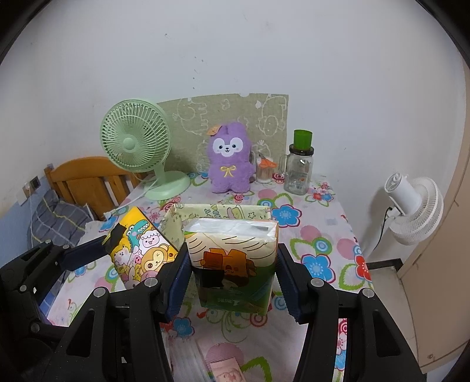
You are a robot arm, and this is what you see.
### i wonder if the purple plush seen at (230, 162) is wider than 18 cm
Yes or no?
no

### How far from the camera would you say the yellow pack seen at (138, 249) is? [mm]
about 117 mm

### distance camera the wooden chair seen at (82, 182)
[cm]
about 73.9 cm

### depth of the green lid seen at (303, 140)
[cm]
about 43.4 cm

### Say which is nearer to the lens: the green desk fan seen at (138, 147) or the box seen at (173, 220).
the box

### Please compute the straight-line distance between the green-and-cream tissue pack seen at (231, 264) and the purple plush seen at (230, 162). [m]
about 0.441 m

